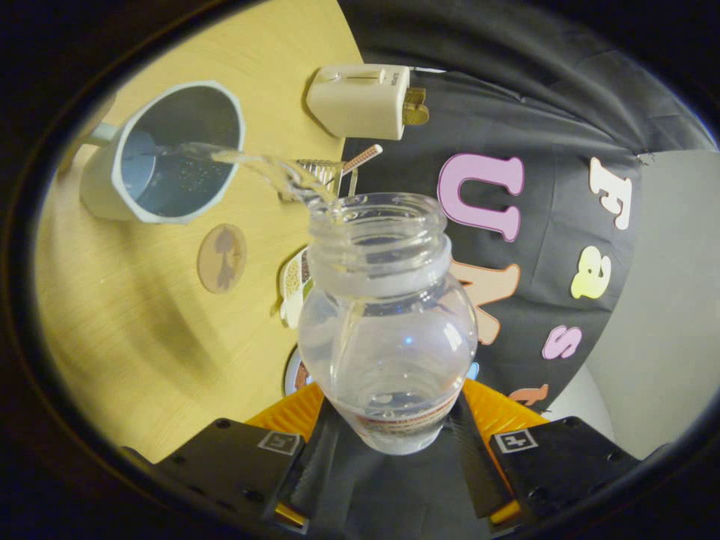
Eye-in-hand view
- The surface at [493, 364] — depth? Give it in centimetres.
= 85
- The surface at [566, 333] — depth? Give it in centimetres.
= 78
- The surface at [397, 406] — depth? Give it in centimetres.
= 7
